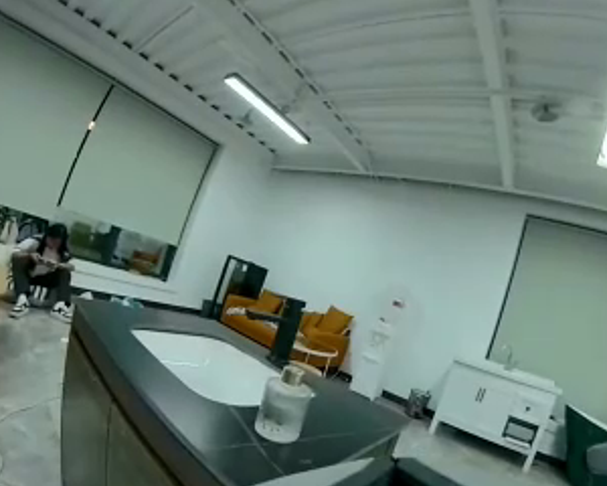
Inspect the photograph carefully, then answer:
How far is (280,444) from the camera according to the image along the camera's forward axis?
0.364 metres

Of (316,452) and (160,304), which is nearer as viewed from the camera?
(316,452)

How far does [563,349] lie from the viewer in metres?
2.245

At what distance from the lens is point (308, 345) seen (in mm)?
3372

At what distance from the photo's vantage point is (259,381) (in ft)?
2.458

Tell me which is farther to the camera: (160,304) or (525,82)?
(160,304)

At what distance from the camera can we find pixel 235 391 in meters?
0.756

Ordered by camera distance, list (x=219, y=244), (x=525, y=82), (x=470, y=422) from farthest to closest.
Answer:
(x=219, y=244)
(x=470, y=422)
(x=525, y=82)

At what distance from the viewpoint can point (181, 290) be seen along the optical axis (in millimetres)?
4722

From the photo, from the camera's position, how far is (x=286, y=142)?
15.985 feet

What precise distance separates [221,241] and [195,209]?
0.652 meters

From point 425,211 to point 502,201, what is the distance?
0.954 metres

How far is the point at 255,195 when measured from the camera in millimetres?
5383

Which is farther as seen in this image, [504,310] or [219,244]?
[219,244]

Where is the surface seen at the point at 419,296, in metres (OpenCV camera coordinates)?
(1.331, 0.601, 3.329)

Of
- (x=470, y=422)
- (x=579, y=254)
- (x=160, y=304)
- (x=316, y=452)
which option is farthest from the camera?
(x=160, y=304)

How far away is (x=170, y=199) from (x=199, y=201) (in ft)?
1.361

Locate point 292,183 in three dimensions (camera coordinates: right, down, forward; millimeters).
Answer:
(-194, -981, 5224)

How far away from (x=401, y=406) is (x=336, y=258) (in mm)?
2123

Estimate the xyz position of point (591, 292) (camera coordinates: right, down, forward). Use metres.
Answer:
(2.946, 0.392, 2.246)

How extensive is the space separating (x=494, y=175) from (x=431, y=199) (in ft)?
2.752

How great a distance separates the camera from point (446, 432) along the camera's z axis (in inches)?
91.65

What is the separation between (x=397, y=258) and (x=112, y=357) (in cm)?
349.4
